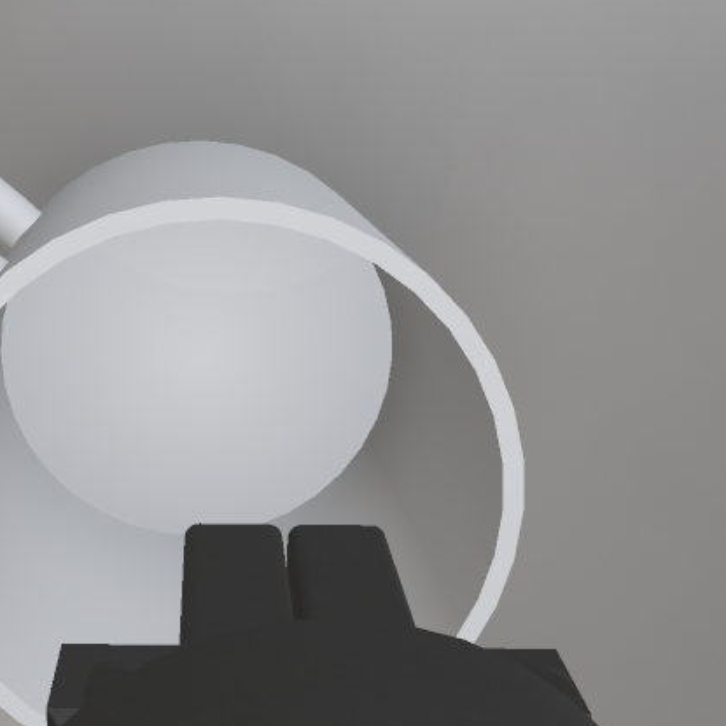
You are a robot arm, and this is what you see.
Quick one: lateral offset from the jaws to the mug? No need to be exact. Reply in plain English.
Maybe 2 centimeters to the left.

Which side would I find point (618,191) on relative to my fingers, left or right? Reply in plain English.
Hmm, right.

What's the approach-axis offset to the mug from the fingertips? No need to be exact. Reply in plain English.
10 centimeters ahead.

